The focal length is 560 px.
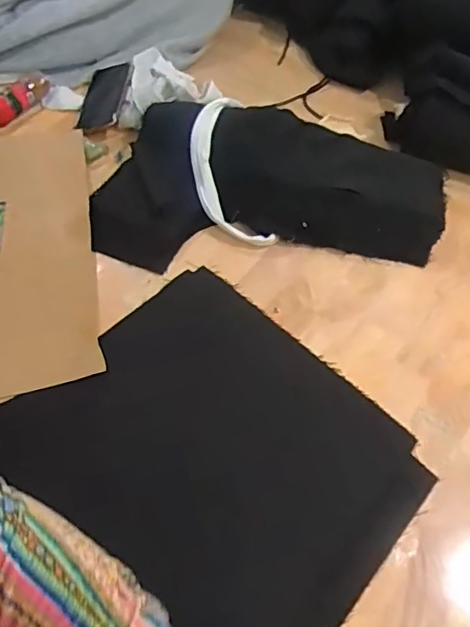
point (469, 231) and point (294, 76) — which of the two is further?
point (294, 76)

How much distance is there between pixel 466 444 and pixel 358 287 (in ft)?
0.71

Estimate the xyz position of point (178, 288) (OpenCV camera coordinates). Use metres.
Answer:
(-0.068, -0.031, 0.673)

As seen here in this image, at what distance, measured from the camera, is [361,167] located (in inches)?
29.13

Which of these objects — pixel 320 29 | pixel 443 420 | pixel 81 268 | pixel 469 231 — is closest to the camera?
pixel 443 420

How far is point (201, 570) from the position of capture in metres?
0.49

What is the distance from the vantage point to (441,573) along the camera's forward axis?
0.51 metres

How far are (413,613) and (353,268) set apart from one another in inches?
15.12

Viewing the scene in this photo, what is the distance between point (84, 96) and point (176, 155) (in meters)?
0.25

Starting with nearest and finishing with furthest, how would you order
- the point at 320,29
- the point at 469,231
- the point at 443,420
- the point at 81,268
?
the point at 443,420
the point at 81,268
the point at 469,231
the point at 320,29

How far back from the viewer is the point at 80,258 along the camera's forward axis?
678mm

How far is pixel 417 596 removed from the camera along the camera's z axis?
0.49 metres

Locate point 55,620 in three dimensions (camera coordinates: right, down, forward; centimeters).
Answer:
(-10.3, 17.5, 33.5)

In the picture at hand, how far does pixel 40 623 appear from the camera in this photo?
33.5 centimetres

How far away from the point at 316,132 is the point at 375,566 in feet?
1.77

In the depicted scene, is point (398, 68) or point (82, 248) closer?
point (82, 248)

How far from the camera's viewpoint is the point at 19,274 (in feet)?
2.17

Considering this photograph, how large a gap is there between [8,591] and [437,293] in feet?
1.82

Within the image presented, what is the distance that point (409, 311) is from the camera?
67.2cm

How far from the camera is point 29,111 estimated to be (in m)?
0.85

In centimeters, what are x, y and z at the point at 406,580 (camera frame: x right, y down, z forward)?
(14.9, 23.1, 50.2)

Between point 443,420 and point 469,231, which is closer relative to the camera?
point 443,420

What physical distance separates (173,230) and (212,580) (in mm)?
404
